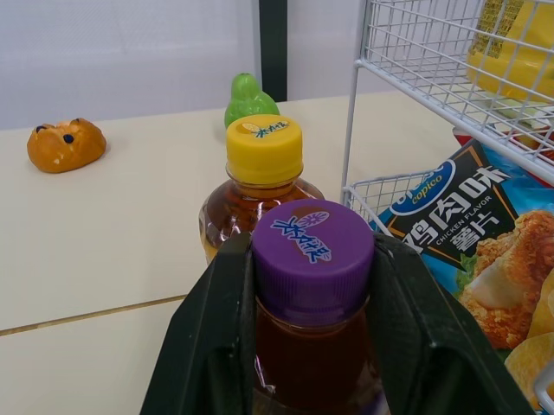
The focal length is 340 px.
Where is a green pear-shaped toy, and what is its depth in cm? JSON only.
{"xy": [248, 99], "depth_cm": 43.7}
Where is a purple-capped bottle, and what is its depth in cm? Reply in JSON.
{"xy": [312, 245], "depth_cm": 8.1}
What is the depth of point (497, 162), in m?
0.202
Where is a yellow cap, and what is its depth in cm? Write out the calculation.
Location: (264, 143)
Endpoints: (227, 150), (301, 150)
Apparent span = 301 - 227 = 74 px
Real span: about 2.8 cm
Distance = focal length * real span / apparent span = 340 * 2.8 / 74 = 12.9 cm
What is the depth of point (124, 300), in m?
0.254
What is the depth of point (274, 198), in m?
0.137
